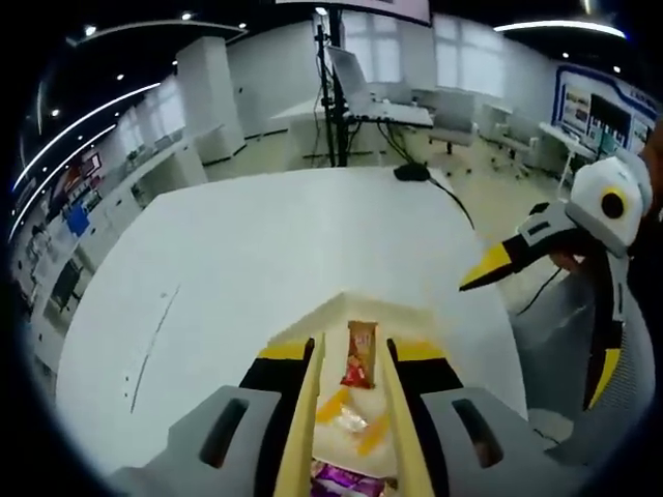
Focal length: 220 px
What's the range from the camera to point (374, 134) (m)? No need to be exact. 2.37 meters.
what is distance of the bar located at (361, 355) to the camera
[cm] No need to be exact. 22 centimeters.
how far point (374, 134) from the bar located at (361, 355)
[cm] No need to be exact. 261 centimeters.
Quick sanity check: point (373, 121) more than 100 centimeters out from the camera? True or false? False.
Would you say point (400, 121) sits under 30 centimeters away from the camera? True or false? False.
